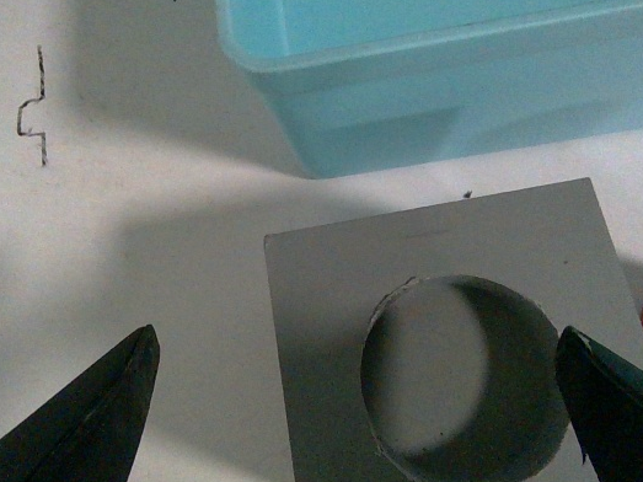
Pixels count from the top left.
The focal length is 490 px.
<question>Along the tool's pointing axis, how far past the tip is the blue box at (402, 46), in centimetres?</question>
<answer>4.8</answer>
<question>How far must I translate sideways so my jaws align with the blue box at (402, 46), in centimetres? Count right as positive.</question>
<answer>1.6</answer>
